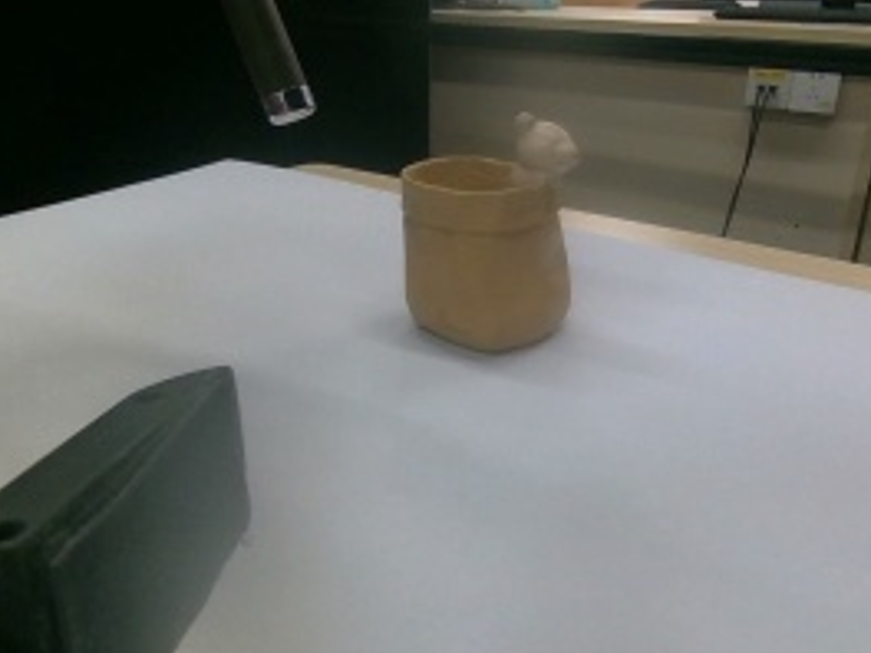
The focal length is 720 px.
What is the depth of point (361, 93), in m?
1.33
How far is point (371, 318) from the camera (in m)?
0.38
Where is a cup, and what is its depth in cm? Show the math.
Position in the image: (486, 252)
Opposite edges: (404, 234), (562, 234)
Size in pixels = 562 - 404 = 158 px
Actual size ≈ 7.5 cm
Distance from the camera = focal length · actual size / size in pixels = 720 · 7.5 / 158 = 34.2 cm
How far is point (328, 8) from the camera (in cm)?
122.3
